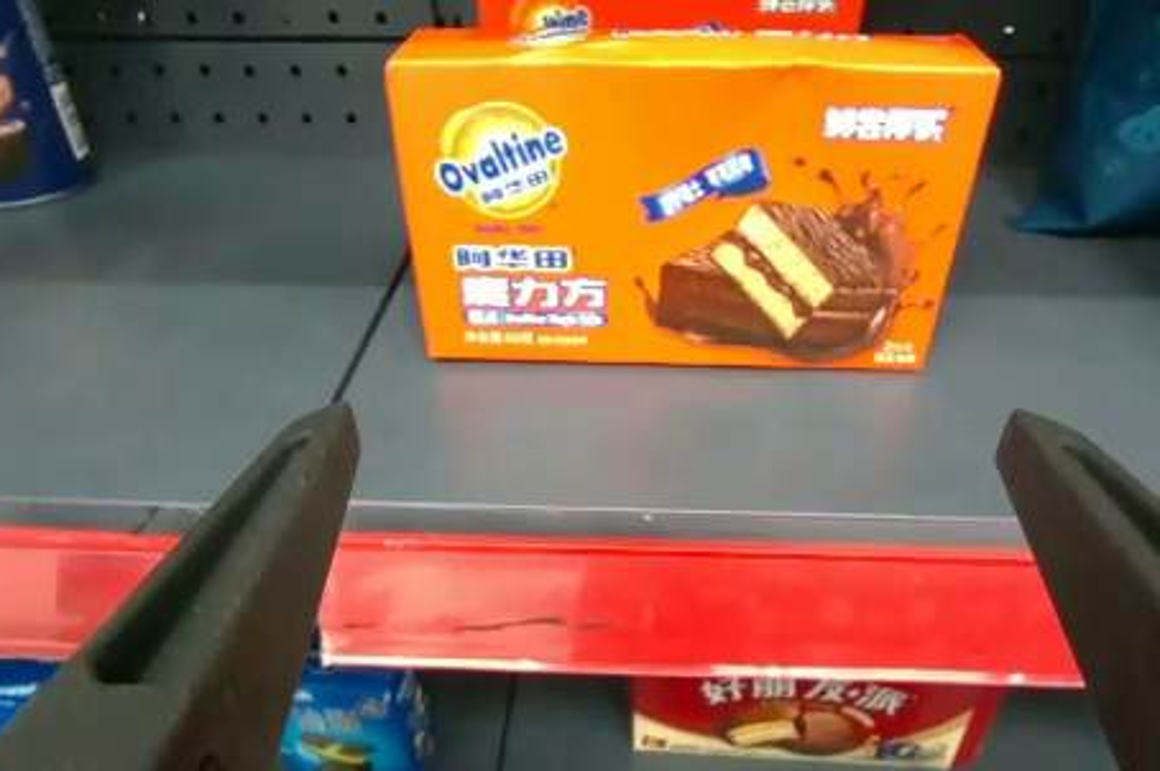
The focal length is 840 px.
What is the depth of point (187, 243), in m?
0.397
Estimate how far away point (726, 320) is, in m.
0.305
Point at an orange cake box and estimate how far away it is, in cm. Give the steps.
Position in the image: (688, 192)
Edge pixels: (405, 196), (967, 203)
Apparent span = √((967 − 405)² + (203 − 196)²) = 562 px
Actual span ≈ 18.8 cm
Distance = focal length × actual span ÷ apparent span = 840 × 18.8 ÷ 562 = 28.1 cm
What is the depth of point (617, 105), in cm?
26.5
